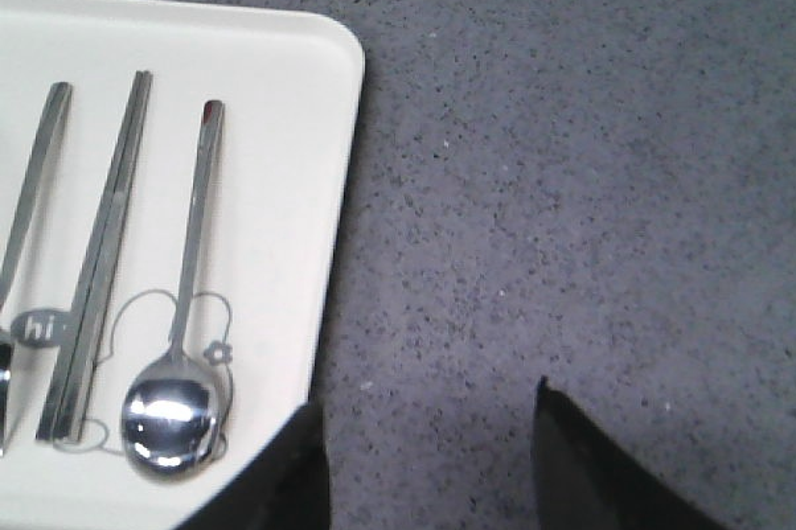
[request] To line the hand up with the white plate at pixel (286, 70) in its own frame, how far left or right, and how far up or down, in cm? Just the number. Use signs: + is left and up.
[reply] 7.3, 4.7
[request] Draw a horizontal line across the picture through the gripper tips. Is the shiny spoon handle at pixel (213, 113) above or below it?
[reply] above
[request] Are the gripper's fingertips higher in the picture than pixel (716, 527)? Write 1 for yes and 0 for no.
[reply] 1
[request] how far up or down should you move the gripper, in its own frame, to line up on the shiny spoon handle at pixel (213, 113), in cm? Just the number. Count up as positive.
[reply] 2.8
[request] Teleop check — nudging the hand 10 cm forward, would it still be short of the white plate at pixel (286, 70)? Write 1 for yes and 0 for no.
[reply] 1
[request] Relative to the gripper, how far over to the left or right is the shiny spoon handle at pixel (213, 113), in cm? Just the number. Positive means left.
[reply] 10.6
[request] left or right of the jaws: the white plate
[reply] left
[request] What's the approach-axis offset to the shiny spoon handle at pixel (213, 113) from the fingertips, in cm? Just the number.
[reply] 23.0
